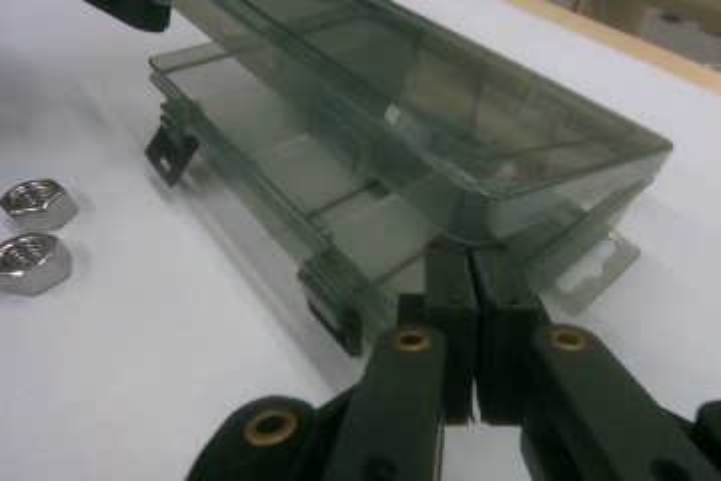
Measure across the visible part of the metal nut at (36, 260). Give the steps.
True size ≈ 2.2 cm
Edges: (36, 235), (36, 293)
Apparent size = 293 − 235 = 58 px
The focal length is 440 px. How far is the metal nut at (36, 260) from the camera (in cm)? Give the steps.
Depth = focal length × true size ÷ apparent size = 440 × 2.2 ÷ 58 = 16.7 cm
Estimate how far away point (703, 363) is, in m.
0.162
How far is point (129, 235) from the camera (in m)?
0.183
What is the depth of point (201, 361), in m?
0.148
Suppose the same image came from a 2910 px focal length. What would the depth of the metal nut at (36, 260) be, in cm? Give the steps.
Depth = focal length × true size ÷ apparent size = 2910 × 2.2 ÷ 58 = 110.4 cm
